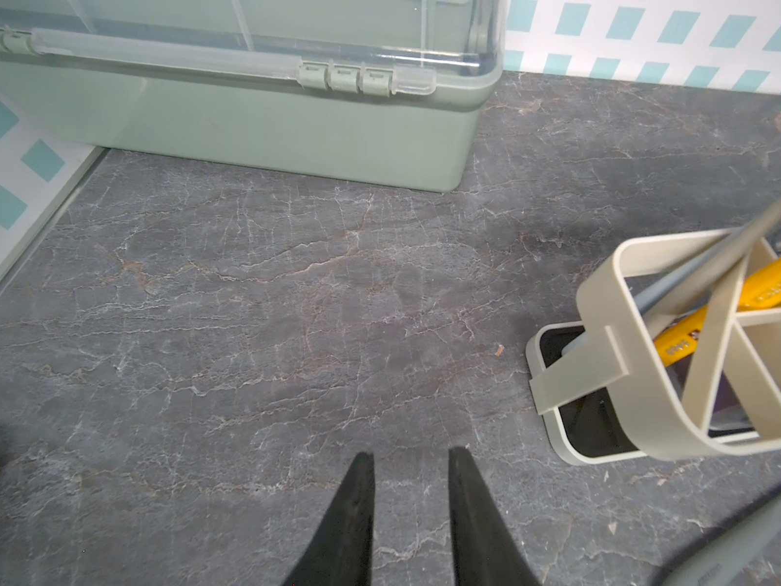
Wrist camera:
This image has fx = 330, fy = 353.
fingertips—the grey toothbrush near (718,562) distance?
It's 20.8 cm.
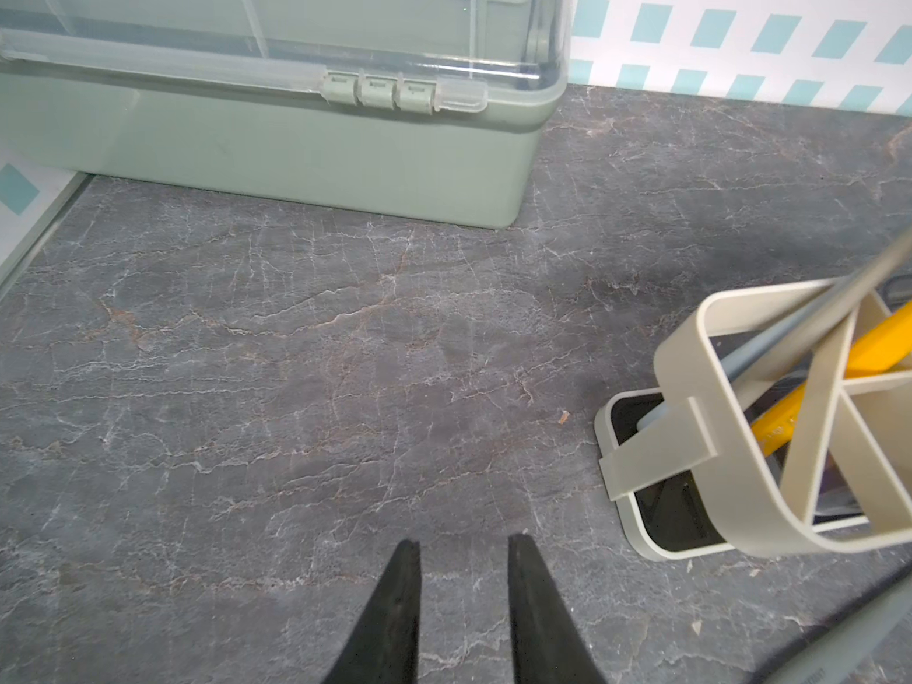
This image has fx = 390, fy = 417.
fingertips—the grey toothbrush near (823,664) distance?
It's 20.5 cm.
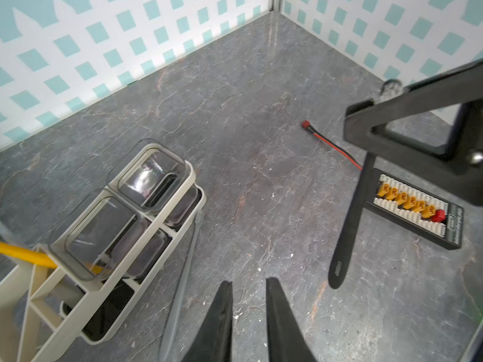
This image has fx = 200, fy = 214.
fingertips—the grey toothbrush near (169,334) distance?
It's 24.3 cm.
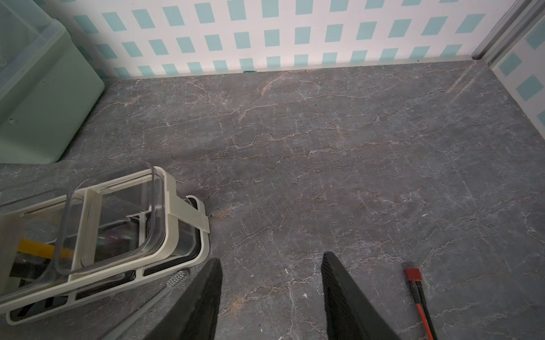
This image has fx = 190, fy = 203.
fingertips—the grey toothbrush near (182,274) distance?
It's 18.8 cm.
